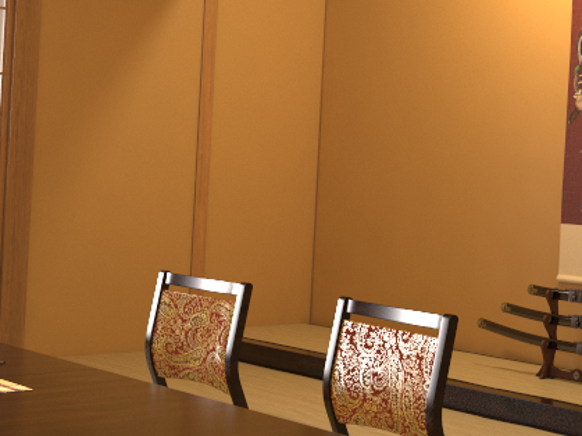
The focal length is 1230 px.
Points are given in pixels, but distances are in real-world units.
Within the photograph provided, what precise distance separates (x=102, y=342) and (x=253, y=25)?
182cm

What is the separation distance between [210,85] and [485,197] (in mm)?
1519

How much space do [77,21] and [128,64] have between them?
0.34m

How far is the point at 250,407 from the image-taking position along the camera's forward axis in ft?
15.6

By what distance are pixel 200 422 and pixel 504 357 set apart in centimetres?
339

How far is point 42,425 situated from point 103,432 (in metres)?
0.14

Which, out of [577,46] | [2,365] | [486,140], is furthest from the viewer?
[486,140]

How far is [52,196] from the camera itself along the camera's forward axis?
5746mm

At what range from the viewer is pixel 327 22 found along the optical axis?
22.2ft

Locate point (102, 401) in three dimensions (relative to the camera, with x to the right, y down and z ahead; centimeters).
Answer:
(-43, 41, 281)

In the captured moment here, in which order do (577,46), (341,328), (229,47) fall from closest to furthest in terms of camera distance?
1. (341,328)
2. (577,46)
3. (229,47)

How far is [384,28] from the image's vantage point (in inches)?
253

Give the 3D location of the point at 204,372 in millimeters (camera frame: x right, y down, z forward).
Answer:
(-281, 506, 4064)

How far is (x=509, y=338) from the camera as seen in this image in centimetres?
578

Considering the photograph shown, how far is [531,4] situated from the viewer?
5.70 meters

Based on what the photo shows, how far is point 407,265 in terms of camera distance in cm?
628

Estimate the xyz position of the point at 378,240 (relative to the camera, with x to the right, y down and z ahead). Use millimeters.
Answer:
(459, 119, 6444)

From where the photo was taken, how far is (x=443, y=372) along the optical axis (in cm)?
323

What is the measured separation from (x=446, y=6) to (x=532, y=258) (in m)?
1.36

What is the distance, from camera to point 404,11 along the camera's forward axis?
6321 millimetres

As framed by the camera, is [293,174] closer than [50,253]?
No

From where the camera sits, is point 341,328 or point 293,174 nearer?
point 341,328
